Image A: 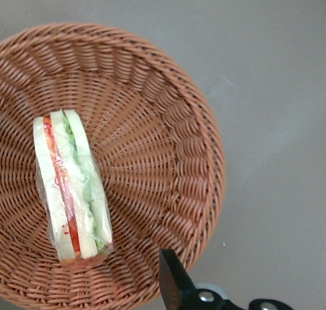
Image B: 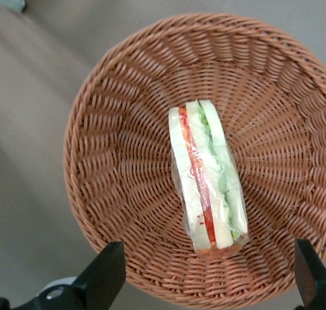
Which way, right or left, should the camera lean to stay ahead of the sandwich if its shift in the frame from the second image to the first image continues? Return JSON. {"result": "left"}
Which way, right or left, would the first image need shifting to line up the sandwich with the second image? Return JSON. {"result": "right"}
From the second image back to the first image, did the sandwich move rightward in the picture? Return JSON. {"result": "no"}
